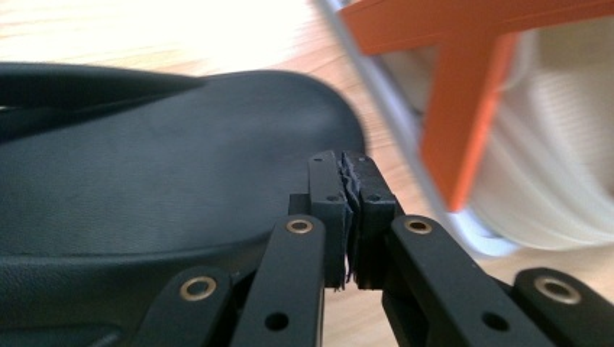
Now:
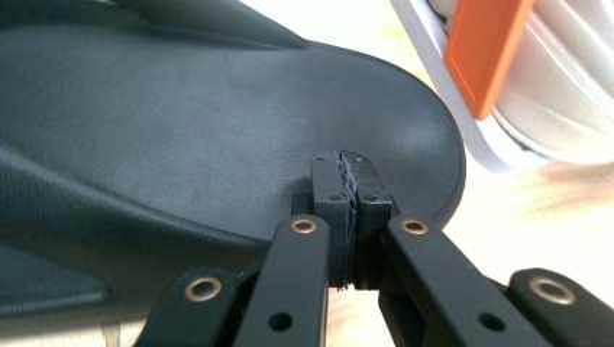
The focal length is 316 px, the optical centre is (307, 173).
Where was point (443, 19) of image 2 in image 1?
[418, 113]
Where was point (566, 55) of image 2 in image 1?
[523, 167]
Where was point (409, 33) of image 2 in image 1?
[389, 124]
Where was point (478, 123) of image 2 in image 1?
[455, 215]
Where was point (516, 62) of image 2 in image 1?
[482, 166]
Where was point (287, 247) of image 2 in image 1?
on the gripper
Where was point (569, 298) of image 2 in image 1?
on the gripper
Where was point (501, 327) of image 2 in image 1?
on the gripper
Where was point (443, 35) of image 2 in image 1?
[420, 128]
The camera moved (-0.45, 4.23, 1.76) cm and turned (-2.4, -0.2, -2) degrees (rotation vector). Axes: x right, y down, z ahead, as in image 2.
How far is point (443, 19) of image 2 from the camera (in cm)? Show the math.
Same point in image 1: (418, 113)
Lens distortion: small
Without the rotation = (418, 113) rotated by (2.4, 0.2, 2) degrees = (422, 103)
Parallax in y = 103 - 19 = 84 px
Pixels from centre = 103 - 173 = -70 px
Depth = (focal length × move down - pixels from centre × move ahead) / parallax = (316 × 4.23 - (-70) × 1.76) / 84 = (1336.68 - (-123.2)) / 84 = 1459.88 / 84 = 17.4 cm
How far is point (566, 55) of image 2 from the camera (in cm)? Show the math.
Same point in image 1: (523, 167)
Lens distortion: small
Without the rotation = (523, 167) rotated by (2.4, 0.2, 2) degrees = (525, 161)
Parallax in y = 161 - 55 = 106 px
Pixels from centre = 161 - 173 = -12 px
Depth = (focal length × move down - pixels from centre × move ahead) / parallax = (316 × 4.23 - (-12) × 1.76) / 106 = (1336.68 - (-21.12)) / 106 = 1357.8 / 106 = 12.8 cm
